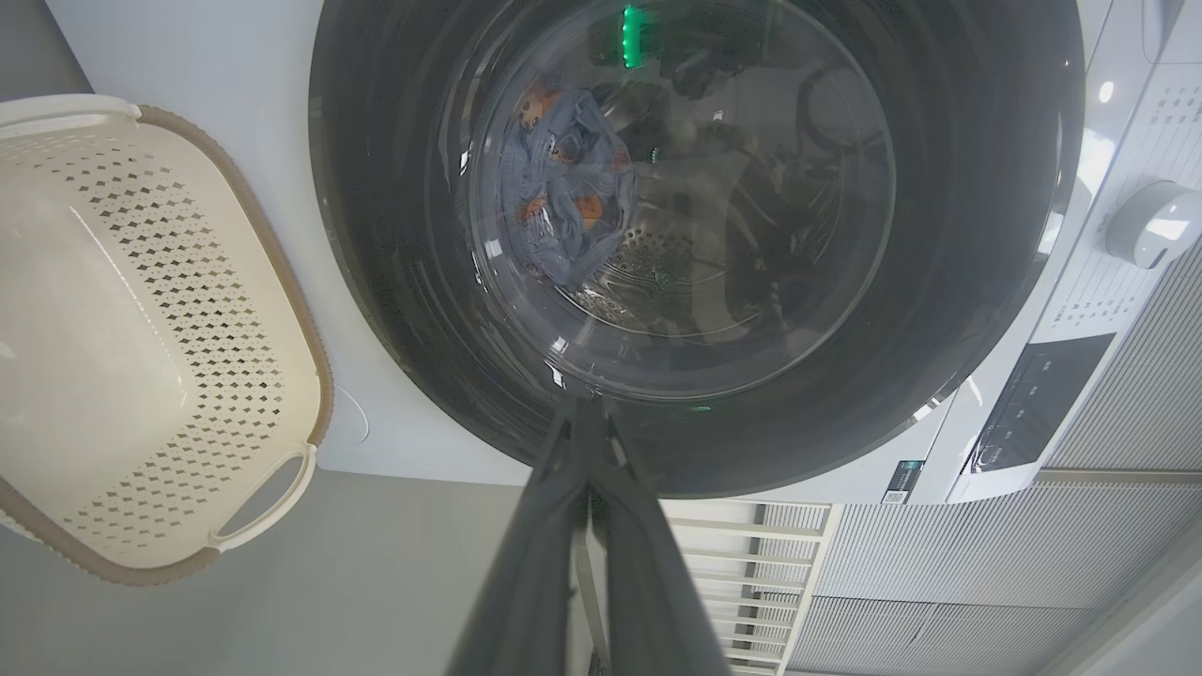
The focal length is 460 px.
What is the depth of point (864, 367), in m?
0.330
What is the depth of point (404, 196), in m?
0.301
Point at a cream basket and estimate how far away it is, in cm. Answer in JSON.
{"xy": [282, 300], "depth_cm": 38.5}
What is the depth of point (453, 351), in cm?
36.1
